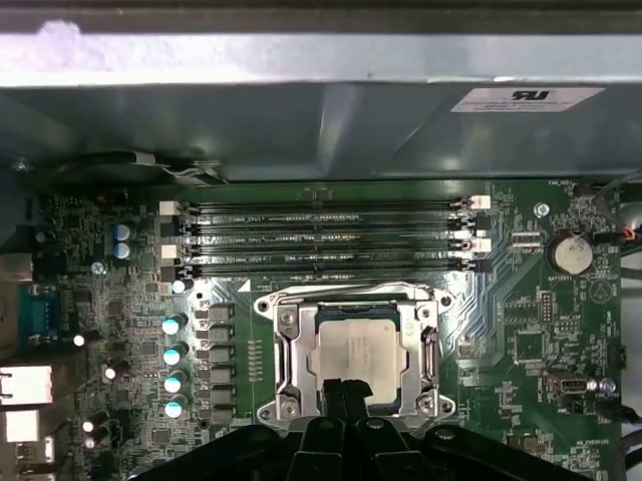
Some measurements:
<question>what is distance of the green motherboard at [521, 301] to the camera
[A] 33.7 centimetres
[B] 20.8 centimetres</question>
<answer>B</answer>
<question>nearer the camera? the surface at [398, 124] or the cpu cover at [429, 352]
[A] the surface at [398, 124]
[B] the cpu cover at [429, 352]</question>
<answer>A</answer>
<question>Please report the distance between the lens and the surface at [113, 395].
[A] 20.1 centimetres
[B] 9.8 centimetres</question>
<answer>A</answer>
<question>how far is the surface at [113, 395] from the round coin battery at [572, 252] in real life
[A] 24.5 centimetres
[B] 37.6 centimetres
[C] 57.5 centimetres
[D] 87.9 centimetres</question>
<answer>A</answer>
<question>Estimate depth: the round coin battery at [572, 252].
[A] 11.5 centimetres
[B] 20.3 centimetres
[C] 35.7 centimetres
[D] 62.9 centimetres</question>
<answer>B</answer>
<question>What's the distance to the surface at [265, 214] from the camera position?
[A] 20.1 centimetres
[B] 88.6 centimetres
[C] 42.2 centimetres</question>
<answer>A</answer>
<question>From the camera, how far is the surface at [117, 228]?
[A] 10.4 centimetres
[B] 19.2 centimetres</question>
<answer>B</answer>
